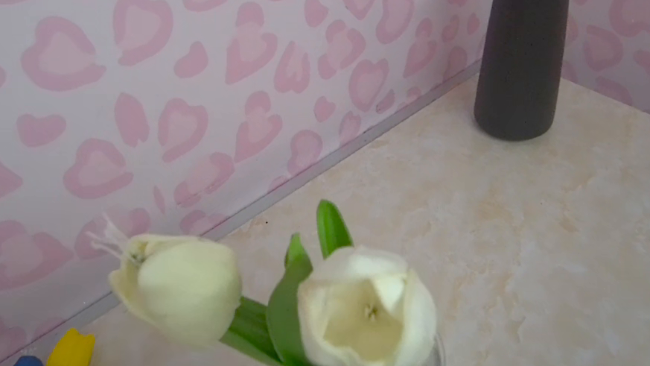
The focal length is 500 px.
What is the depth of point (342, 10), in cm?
59.6
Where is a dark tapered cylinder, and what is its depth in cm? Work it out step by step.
Location: (524, 44)
Edge pixels: (485, 35), (564, 47)
Apparent size = sqrt((564 - 485)^2 + (47 - 35)^2) = 80 px
Physical size ≈ 8.8 cm
Depth = focal length * physical size / apparent size = 500 * 8.8 / 80 = 55.0 cm
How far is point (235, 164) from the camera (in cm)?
58.2
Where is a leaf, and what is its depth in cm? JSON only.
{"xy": [330, 221], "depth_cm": 19.8}
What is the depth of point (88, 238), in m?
0.498
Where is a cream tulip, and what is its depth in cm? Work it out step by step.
Location: (365, 302)
Edge pixels: (309, 360), (418, 278)
Apparent size = sqrt((418 - 309)^2 + (360 - 278)^2) = 136 px
Physical size ≈ 3.0 cm
Depth = focal length * physical size / apparent size = 500 * 3.0 / 136 = 11.0 cm
